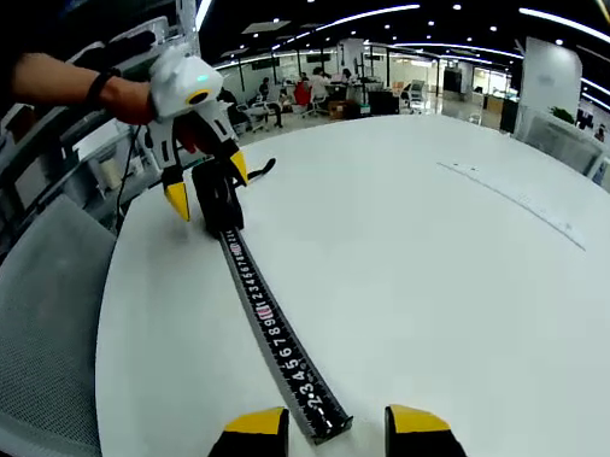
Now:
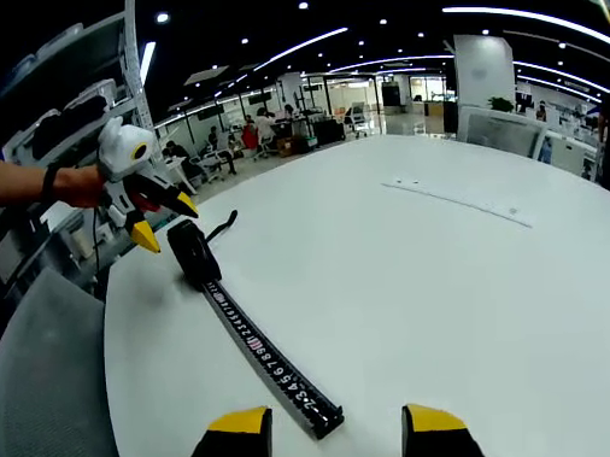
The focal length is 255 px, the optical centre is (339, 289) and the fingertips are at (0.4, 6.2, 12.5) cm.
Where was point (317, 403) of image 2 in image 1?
[323, 403]
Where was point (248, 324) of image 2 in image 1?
[262, 287]
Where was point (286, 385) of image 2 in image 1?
[291, 372]
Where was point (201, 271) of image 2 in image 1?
[222, 217]
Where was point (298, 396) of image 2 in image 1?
[302, 389]
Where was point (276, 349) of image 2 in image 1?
[288, 323]
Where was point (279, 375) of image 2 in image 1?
[285, 357]
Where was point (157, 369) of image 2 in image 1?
[154, 321]
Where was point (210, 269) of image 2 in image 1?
[232, 215]
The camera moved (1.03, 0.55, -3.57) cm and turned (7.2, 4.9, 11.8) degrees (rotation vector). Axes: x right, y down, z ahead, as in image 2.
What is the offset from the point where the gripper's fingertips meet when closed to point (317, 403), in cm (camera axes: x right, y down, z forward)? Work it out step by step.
In image 1: (323, 403)
Lens distortion: small
Corrected for the turn = (323, 403) rotated by (-7.2, -4.9, -11.8) degrees = (328, 448)
Shift in y = 448 − 403 = 45 px
Pixels from centre = 448 − 289 = 159 px
Depth = (focal length × move down − pixels from centre × move ahead) / shift = (255 × 0.55 − 159 × (-3.57)) / 45 = (140.25 − (-567.63)) / 45 = 707.88 / 45 = 15.7 cm
Right of the camera ≈ -1.5 cm
Down from the camera ≈ 7.6 cm
Offset = (right, down, depth) − fingertips = (-1.5, 7.6, 15.7) − (0.4, 6.2, 12.5) = (-1.9, 1.4, 3.2) cm
Is that point where the fingertips would close? no
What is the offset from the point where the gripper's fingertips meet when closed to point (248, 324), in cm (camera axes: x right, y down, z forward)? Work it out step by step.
In image 1: (262, 287)
Lens distortion: too large to triangulate
Estimated depth ≈ 23.4 cm
Right of the camera ≈ -8.7 cm
Down from the camera ≈ 3.5 cm
Offset = (right, down, depth) − fingertips = (-8.7, 3.5, 23.4) − (0.4, 6.2, 12.5) = (-9.1, -2.7, 10.9) cm
Is that point where the fingertips would close? no
